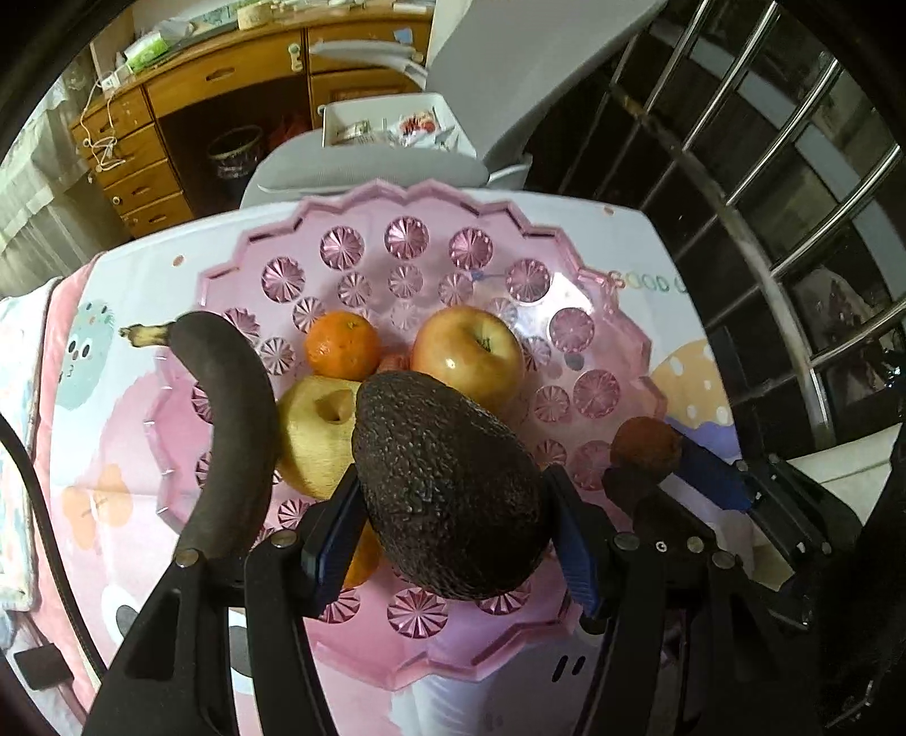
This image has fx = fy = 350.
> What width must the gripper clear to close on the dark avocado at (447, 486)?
0.049m
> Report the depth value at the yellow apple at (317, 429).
0.143m
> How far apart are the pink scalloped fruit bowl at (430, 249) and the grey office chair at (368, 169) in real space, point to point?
0.133m
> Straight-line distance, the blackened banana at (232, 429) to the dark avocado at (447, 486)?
0.097m
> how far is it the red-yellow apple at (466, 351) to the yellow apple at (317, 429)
0.078m
